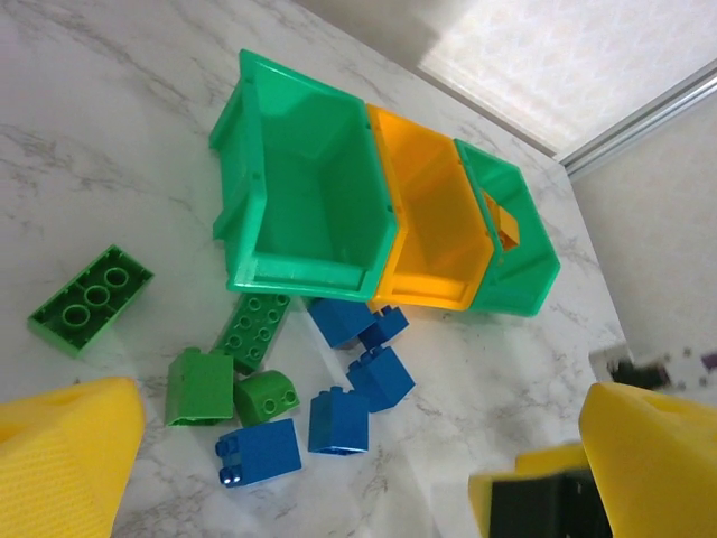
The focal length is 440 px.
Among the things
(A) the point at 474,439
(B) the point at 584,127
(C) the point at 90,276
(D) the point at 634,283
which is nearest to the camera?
(C) the point at 90,276

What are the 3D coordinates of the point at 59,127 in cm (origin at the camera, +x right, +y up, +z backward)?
(-21.0, 9.9, -30.6)

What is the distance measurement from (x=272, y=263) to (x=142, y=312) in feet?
0.297

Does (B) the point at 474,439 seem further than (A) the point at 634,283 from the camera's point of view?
No

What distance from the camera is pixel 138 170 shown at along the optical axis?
0.328 metres

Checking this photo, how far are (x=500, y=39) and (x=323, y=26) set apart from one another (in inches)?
10.71

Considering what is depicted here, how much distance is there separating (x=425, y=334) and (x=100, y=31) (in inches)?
15.39

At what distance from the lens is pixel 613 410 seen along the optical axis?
0.285 ft

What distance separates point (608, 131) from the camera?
2.731ft

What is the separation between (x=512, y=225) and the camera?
0.487m

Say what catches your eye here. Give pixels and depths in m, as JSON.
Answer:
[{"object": "flat green brick", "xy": [90, 300], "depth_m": 0.257}, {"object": "orange-yellow bin", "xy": [433, 231], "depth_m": 0.468}, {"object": "green bin", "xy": [303, 191], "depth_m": 0.413}]

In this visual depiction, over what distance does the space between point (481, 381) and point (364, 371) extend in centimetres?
16.9

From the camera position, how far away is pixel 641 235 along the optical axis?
772 mm

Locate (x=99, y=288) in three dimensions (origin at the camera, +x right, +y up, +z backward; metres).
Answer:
(-0.153, -0.013, -0.258)

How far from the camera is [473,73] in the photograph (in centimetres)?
69.8

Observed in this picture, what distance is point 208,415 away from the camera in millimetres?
254

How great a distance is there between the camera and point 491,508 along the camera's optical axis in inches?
9.12

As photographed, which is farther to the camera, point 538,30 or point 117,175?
point 538,30
